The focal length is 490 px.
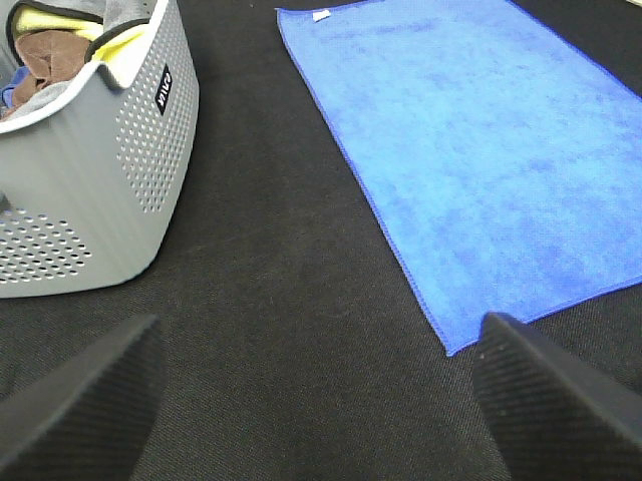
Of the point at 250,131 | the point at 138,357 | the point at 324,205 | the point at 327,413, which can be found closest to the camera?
the point at 138,357

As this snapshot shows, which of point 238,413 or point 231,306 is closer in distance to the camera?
point 238,413

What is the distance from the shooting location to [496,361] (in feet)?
0.358

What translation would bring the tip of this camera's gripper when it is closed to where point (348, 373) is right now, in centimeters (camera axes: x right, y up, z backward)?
(2.2, -8.6, -25.5)

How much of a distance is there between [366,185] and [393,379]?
20.4 centimetres

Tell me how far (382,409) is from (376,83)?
1.326 ft

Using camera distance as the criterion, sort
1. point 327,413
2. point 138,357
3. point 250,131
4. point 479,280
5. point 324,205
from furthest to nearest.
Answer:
point 250,131
point 324,205
point 479,280
point 327,413
point 138,357

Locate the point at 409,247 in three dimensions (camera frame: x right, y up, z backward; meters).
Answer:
(0.082, -0.026, -0.450)

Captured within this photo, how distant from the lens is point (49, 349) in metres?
0.409

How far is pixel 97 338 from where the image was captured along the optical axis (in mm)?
412

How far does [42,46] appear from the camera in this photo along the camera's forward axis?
0.599m

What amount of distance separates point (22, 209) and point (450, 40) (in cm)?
55.2

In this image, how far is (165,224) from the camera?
47.5 centimetres

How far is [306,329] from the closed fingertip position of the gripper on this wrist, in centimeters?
28.8

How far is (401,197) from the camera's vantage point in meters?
0.490

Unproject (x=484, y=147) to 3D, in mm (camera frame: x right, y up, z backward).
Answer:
(175, 75, -527)

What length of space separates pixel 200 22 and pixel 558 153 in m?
0.543

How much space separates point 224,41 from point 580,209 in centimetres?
51.6

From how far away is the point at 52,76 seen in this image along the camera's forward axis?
0.578 meters

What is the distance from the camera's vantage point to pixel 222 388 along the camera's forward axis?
376mm

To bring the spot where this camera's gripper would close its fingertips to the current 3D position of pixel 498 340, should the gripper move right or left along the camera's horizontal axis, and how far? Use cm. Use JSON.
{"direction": "right", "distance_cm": 3.9}

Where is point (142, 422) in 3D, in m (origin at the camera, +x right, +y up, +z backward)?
(-0.038, -0.044, -0.108)

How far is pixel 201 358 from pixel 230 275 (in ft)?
0.262

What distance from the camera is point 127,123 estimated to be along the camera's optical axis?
0.401 metres

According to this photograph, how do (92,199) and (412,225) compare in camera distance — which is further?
(412,225)

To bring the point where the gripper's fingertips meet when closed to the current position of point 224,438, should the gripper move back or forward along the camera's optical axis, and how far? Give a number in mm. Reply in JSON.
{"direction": "forward", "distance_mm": 231}

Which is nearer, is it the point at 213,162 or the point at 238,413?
the point at 238,413
